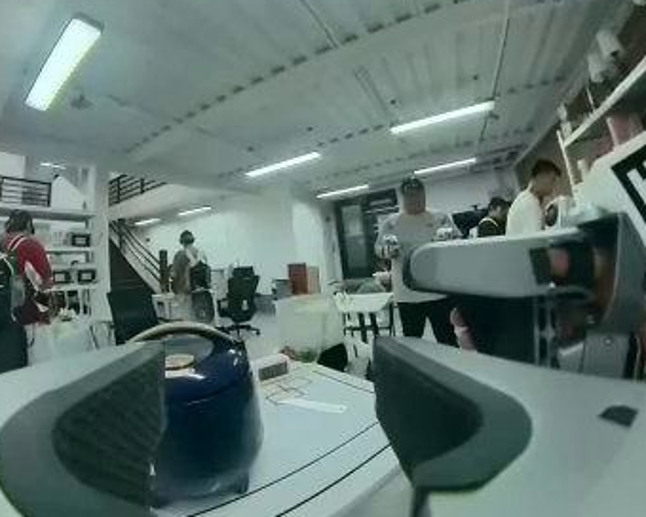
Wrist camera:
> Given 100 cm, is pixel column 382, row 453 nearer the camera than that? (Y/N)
Y.
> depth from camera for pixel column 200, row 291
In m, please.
3.504 m.
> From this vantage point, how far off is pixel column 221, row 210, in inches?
220.9 in.
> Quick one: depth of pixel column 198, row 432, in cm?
39.0 cm.
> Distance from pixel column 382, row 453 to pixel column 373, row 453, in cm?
2.0 cm.
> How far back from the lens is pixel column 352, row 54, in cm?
204.4 cm.
